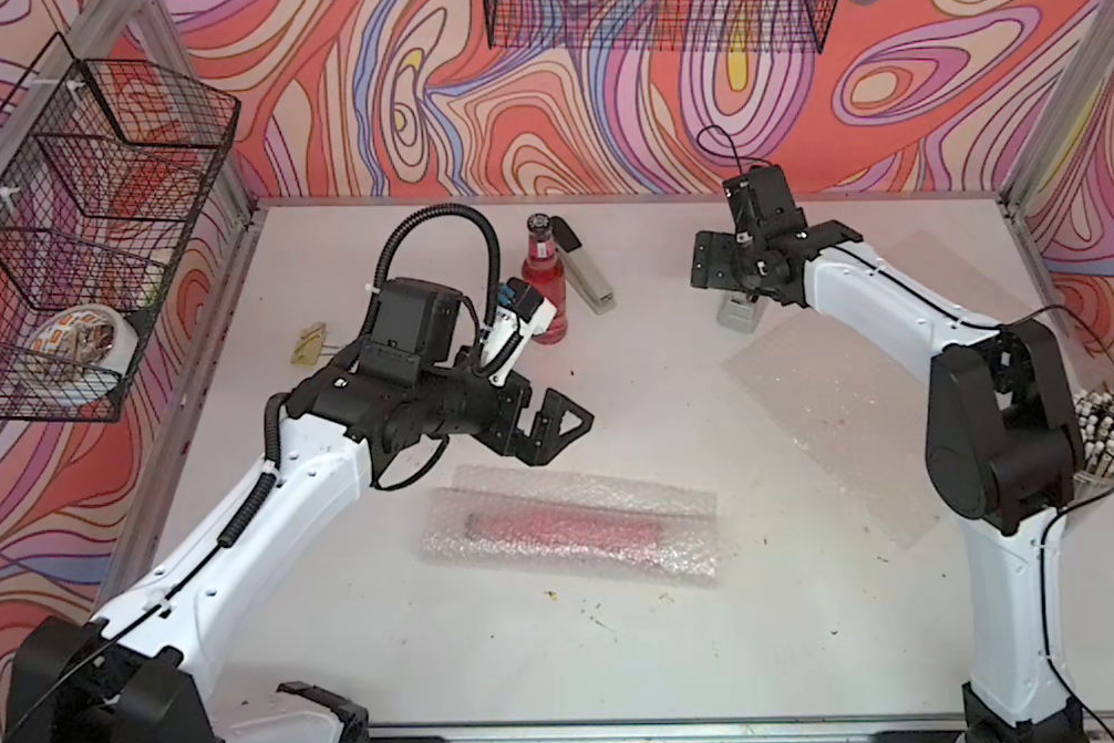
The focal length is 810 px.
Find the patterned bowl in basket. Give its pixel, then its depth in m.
(83, 350), 0.732 m
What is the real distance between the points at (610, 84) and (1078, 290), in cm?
70.9
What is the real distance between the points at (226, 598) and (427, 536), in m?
0.42
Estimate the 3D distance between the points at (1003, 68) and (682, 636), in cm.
84.7
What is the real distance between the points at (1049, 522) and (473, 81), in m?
0.85
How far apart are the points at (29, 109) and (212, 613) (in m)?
0.59
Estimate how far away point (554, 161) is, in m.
1.21
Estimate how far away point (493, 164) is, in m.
1.22
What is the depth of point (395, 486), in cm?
67.4
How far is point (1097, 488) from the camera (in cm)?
81.0
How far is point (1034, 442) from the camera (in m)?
0.58
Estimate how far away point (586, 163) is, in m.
1.22
